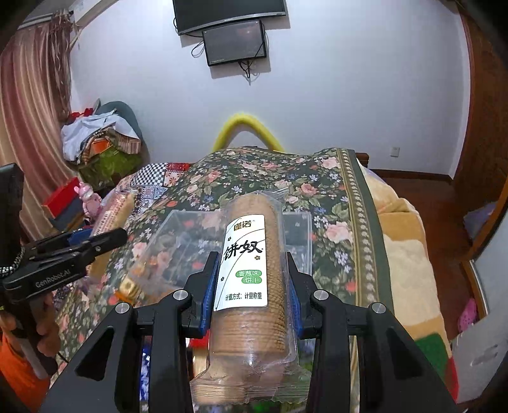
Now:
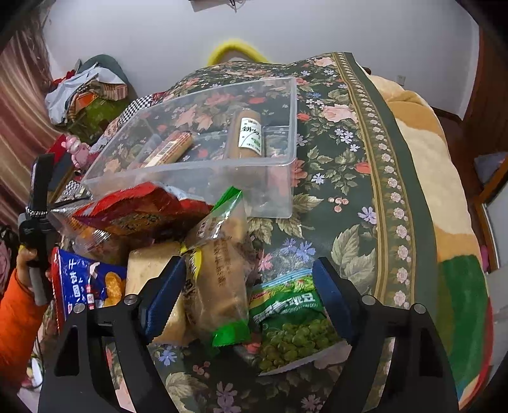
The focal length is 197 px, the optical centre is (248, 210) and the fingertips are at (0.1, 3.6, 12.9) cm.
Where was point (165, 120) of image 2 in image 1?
[191, 217]
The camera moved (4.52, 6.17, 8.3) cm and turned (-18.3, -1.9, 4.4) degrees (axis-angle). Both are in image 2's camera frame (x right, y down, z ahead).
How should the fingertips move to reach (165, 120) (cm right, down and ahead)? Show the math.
In image 1: (191, 217)
Lens distortion: too large to triangulate
Estimated depth ≈ 26.9 cm
Right of the camera ≈ -13.1 cm
Down from the camera ≈ -14.4 cm
From the fingertips = (right, down, depth) - fingertips = (-13.1, -14.4, 26.9) - (0.1, 3.6, 12.9) = (-13.2, -18.0, 14.0) cm
Would the fingertips close on that exact spot? no
